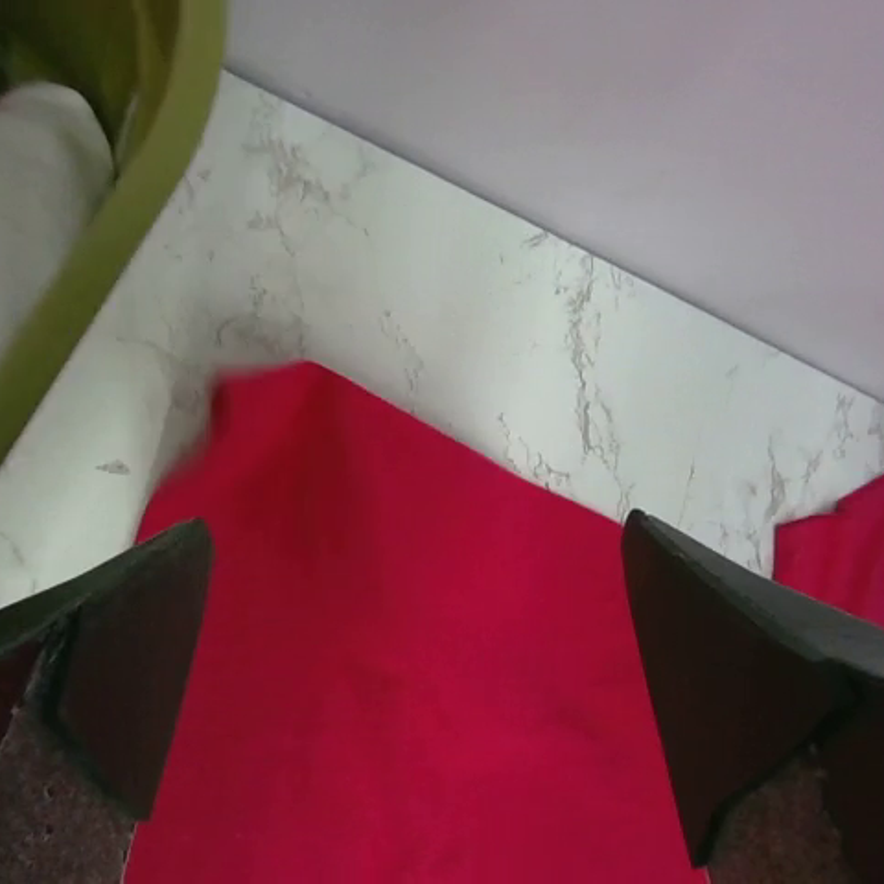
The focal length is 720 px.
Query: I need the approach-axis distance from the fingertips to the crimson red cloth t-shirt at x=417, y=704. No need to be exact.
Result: Around 0.04 m forward.
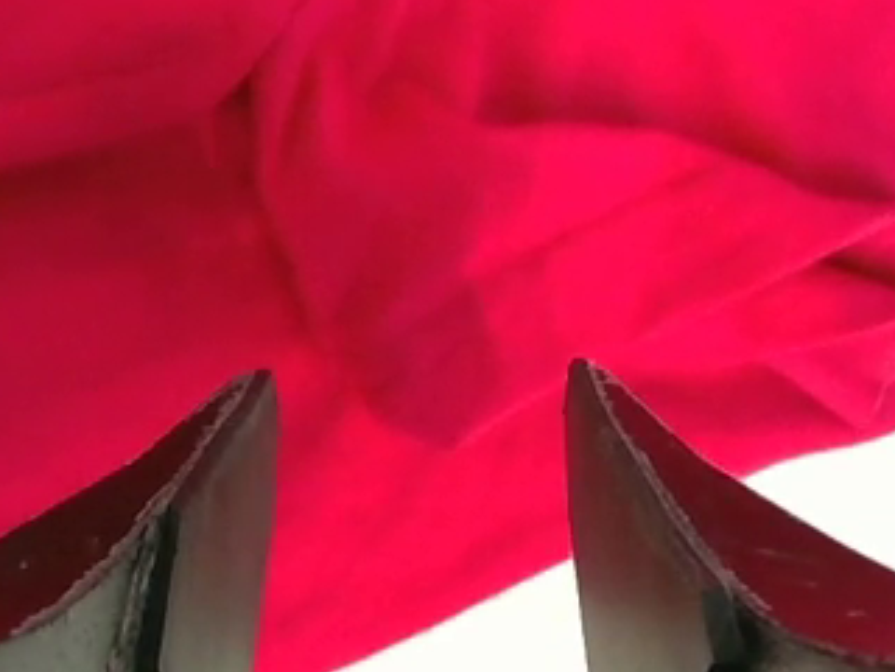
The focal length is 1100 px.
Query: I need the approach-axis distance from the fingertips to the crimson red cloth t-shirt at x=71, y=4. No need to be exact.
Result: Around 0.03 m forward.
